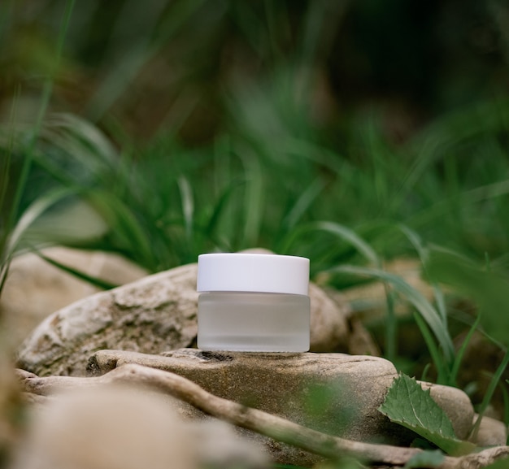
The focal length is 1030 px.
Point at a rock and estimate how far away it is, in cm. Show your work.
Position in the image: (299, 391)
Opposite edges: (91, 358), (468, 420)
Span in the image = √((468 - 91)² + (420 - 358)²) = 382 px
Real span ≈ 19.6 cm
Distance from the camera = focal length · real span / span in the image = 1030 · 19.6 / 382 = 52.8 cm
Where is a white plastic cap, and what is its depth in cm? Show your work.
Position in the image: (253, 273)
Opposite edges: (197, 271), (308, 275)
Span in the image = √((308 - 197)² + (275 - 271)²) = 111 px
Real span ≈ 5.5 cm
Distance from the camera = focal length · real span / span in the image = 1030 · 5.5 / 111 = 51.0 cm
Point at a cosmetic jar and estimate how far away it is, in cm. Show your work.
Position in the image: (253, 302)
Opposite edges: (198, 297), (309, 310)
Span in the image = √((309 - 198)² + (310 - 297)²) = 112 px
Real span ≈ 5.6 cm
Distance from the camera = focal length · real span / span in the image = 1030 · 5.6 / 112 = 51.5 cm
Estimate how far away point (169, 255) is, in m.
0.767
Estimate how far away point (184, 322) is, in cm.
62.3
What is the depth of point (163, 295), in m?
0.628
